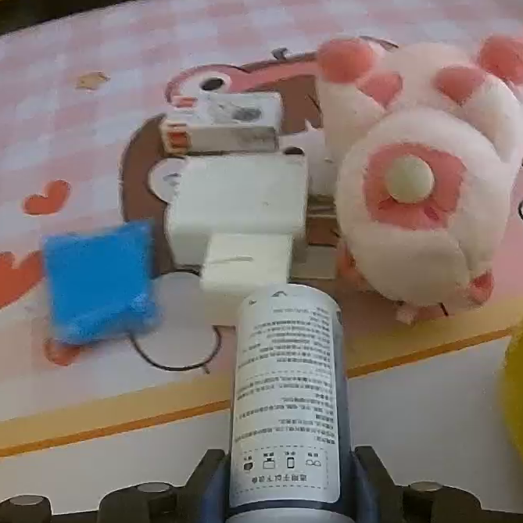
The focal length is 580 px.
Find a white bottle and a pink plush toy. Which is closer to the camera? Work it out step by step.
White bottle: pixel (290, 499), depth ~ 12.7 cm
Pink plush toy: pixel (429, 125), depth ~ 16.8 cm
Compare the depths: 12.7 < 16.8
Answer: white bottle
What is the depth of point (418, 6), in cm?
36.6
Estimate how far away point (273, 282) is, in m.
0.186
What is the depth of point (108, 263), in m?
0.216
